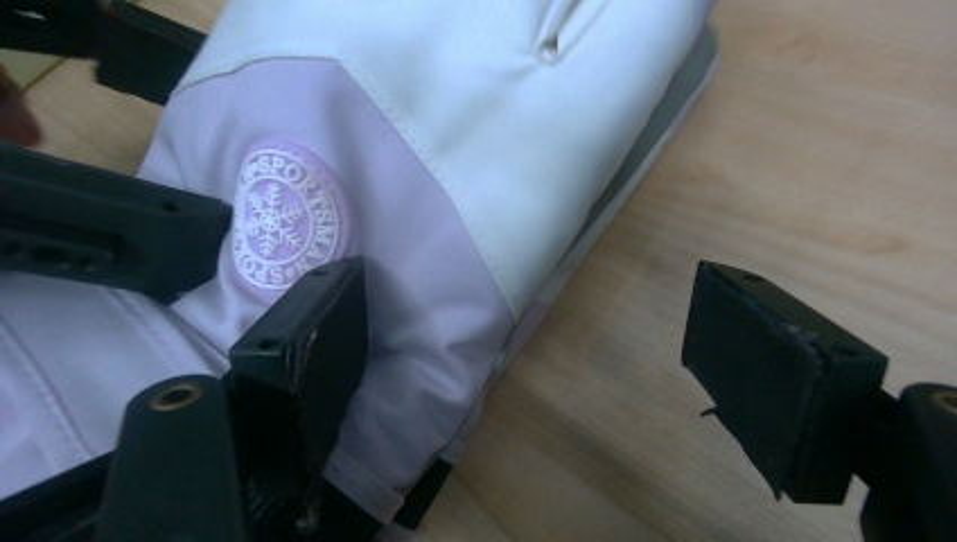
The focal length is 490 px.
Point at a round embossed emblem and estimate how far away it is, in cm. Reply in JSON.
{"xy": [290, 220], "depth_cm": 9.1}
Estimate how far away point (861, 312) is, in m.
0.12
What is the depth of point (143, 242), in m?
0.08
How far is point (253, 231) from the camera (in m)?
0.09
